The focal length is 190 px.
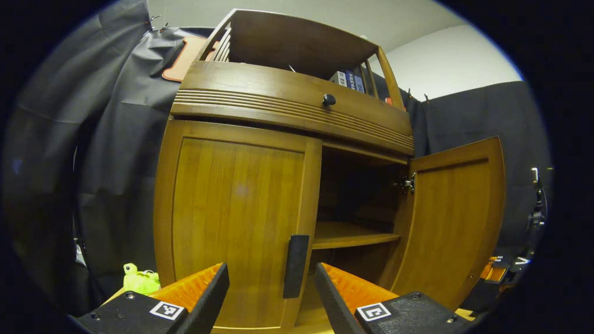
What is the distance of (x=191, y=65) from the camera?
10.50 inches

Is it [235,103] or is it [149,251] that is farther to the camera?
[149,251]

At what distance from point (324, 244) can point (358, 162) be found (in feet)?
0.864

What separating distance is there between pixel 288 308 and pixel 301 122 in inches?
15.59

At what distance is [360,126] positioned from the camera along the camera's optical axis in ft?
1.190

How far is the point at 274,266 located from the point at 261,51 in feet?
2.818

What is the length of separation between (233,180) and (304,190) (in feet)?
0.375

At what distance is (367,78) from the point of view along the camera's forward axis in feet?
2.166

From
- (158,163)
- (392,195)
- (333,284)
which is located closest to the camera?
(333,284)

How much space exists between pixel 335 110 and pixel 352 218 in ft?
1.409

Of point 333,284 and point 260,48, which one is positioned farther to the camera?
point 260,48

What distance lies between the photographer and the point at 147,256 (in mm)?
419

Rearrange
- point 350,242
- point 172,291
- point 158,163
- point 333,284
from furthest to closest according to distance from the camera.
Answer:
point 350,242 > point 158,163 > point 333,284 > point 172,291

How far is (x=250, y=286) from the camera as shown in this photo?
24.4 cm

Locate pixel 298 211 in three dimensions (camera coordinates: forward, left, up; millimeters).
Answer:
(291, -3, -80)

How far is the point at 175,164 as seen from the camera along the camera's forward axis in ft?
0.765

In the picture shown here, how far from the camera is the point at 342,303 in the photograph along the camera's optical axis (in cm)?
7.5

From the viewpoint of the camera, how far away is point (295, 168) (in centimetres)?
30.2

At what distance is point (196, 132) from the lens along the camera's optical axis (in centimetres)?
25.4

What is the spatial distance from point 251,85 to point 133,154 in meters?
0.479

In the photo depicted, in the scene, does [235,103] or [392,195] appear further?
[392,195]

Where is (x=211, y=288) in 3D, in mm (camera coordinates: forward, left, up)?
(86, 52, -88)

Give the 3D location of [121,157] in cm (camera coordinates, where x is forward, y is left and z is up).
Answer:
(39.2, 54.6, 5.3)
